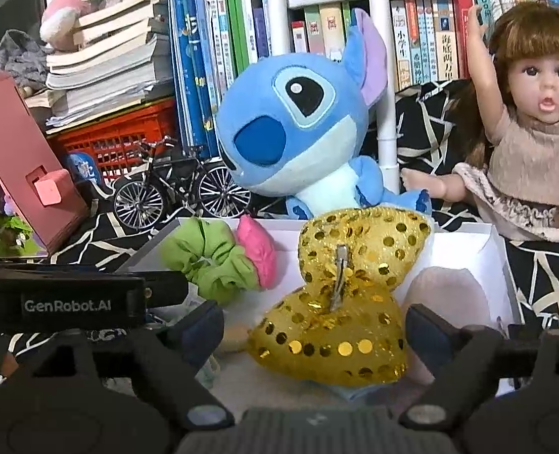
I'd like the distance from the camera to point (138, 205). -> 0.433 metres
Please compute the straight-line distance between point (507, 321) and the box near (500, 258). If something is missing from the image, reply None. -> 0.062 metres
